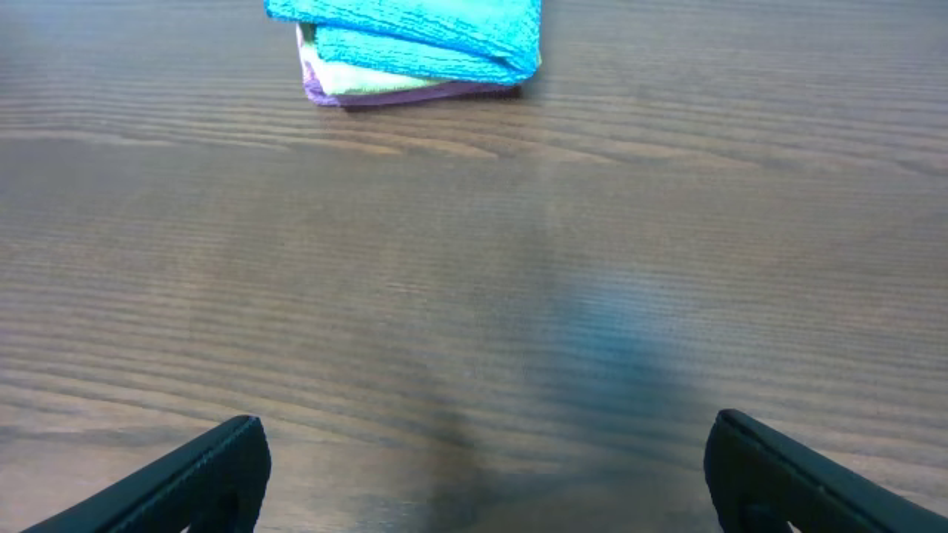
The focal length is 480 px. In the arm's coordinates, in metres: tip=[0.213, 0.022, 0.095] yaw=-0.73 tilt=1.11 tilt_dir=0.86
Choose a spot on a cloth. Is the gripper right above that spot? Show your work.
Cloth: at (442, 39)
Spot straight below the gripper: (480, 528)
Error right in the image ~ -0.023 m
Error up in the image ~ 0.242 m
Image right, in the arm's axes = (cos(yaw), sin(yaw)) = (cos(-0.73), sin(-0.73)) = (0.745, -0.667)
Image up, in the arm's axes = (-sin(yaw), cos(yaw)) = (0.667, 0.745)
Move = error right * image right + error up * image up = -0.023 * (0.745, -0.667) + 0.242 * (0.667, 0.745) = (0.144, 0.196) m
New position = tip + move = (0.213, 0.022) + (0.144, 0.196) = (0.357, 0.218) m
Distance to move = sqrt(0.144**2 + 0.196**2) = 0.243 m
Lined up (within 0.02 m)? 0.243 >= 0.02, so no
